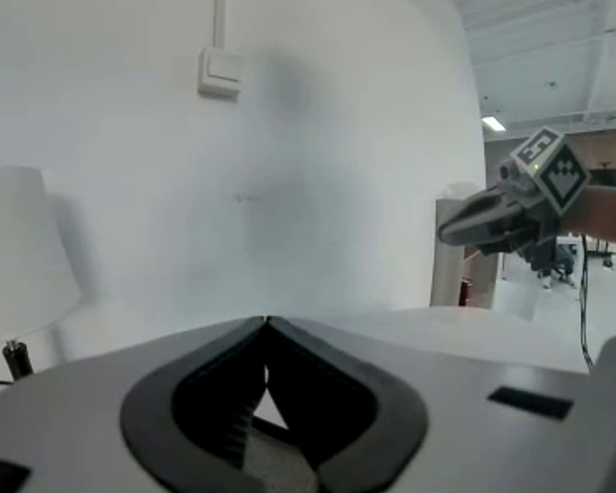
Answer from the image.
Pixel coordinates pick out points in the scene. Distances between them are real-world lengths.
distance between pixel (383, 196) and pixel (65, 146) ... 34.6 inches.
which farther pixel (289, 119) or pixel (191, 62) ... Pixel (289, 119).
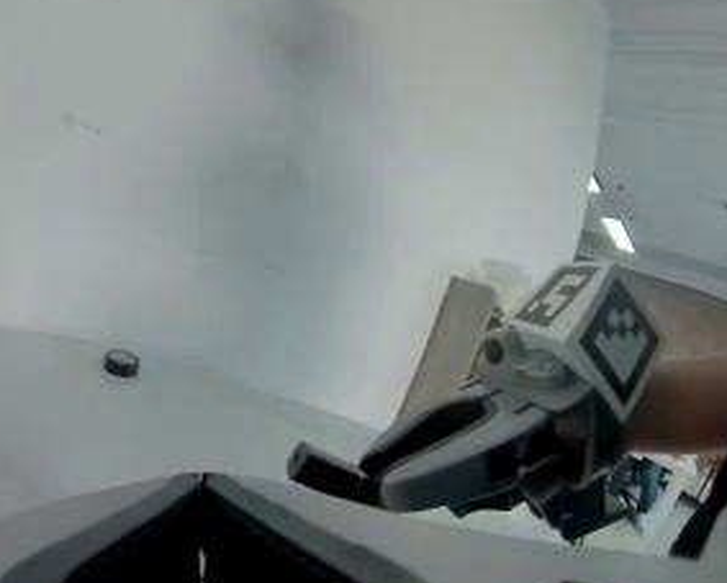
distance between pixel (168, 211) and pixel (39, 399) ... 13.4 inches.
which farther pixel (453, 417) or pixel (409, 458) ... Pixel (453, 417).
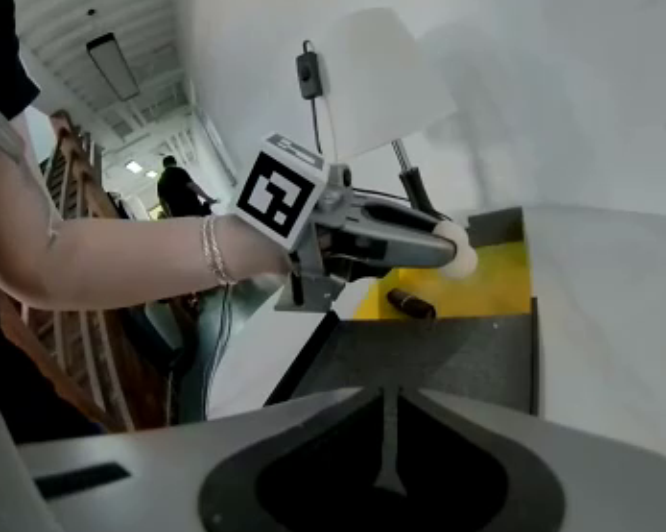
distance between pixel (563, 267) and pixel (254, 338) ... 19.0 inches.
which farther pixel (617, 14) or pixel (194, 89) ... Pixel (194, 89).
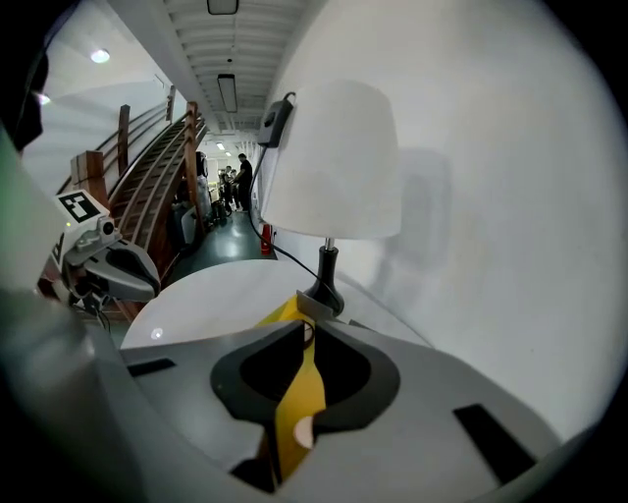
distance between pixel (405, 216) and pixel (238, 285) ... 16.3 inches.
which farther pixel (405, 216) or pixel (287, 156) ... Pixel (405, 216).
